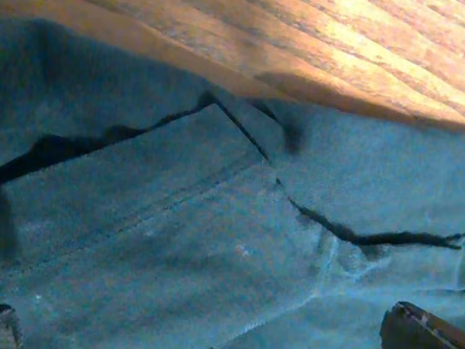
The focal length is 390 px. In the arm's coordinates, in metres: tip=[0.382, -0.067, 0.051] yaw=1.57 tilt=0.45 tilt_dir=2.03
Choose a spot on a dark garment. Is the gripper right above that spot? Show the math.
Dark garment: at (201, 228)
Spot straight below the gripper: (151, 256)
Gap right in the picture ≈ 0.018 m
Gap up in the picture ≈ 0.008 m
Picture right, in the arm's axes = (cos(yaw), sin(yaw)) = (cos(1.57), sin(1.57)) = (0.001, 1.000)
Picture up, in the arm's axes = (-sin(yaw), cos(yaw)) = (-1.000, 0.001)
Move = gap right × picture right + gap up × picture up = 0.018 × (0.001, 1.000) + 0.008 × (-1.000, 0.001) = (-0.008, 0.018) m
New position = tip + move = (0.382, -0.067) + (-0.008, 0.018) = (0.374, -0.049) m
Length of the move = √((-0.008)² + 0.018²) = 0.01970 m
Lined up (within 0.02 m)? 0.01970 < 0.02, so yes
